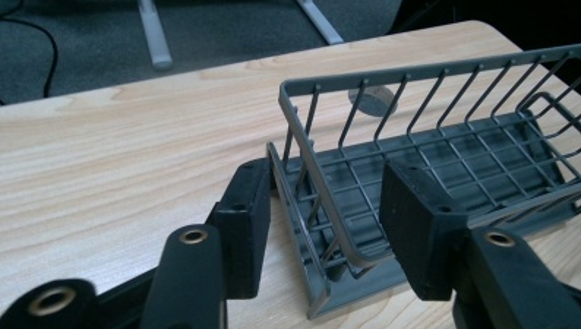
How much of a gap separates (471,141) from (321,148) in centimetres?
12.2

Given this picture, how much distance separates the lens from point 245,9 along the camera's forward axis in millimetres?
1508

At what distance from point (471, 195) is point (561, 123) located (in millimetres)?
192

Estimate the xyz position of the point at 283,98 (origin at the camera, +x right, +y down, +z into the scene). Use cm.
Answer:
(-0.3, -3.0, 14.8)

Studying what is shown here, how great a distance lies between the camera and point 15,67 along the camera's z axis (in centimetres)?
111.4

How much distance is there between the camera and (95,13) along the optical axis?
1338mm

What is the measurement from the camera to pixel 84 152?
234 mm

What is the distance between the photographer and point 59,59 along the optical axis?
1.16m

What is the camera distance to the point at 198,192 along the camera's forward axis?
22.9 cm

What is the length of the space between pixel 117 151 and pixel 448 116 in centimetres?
29.6

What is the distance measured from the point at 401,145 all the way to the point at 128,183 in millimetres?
202

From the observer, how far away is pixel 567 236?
0.808 ft

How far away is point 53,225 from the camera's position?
202mm

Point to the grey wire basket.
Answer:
(441, 154)

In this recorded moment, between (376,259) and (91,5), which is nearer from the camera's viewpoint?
(376,259)

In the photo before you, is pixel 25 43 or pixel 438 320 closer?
pixel 438 320

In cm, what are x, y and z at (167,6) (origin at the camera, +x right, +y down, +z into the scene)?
(-55.2, -71.1, 143.4)

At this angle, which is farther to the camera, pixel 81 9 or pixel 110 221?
pixel 81 9
